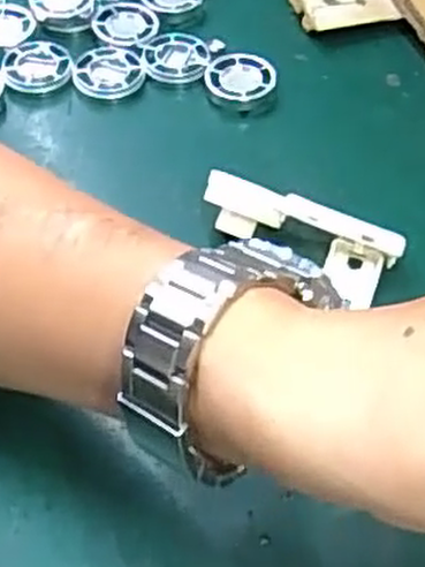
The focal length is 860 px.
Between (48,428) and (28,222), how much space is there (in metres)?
0.12

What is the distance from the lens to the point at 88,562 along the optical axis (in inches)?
12.73

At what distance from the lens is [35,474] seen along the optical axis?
340 millimetres

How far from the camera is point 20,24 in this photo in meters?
0.49

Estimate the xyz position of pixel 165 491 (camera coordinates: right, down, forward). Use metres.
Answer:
(-0.018, 0.078, 0.343)

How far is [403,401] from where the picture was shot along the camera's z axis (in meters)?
0.19

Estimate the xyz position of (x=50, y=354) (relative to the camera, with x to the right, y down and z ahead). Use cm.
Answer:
(-4.8, 2.0, 25.8)

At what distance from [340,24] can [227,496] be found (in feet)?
0.97

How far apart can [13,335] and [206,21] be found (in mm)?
306

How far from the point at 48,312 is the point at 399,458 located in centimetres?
10.8

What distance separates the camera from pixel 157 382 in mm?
221

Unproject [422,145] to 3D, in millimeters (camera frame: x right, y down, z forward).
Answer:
(114, -75, 465)

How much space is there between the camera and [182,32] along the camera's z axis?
1.617 ft

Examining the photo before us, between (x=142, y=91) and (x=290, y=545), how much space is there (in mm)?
254

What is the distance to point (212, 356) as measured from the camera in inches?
8.39

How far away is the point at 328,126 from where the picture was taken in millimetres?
471

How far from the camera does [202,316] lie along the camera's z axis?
21.6cm
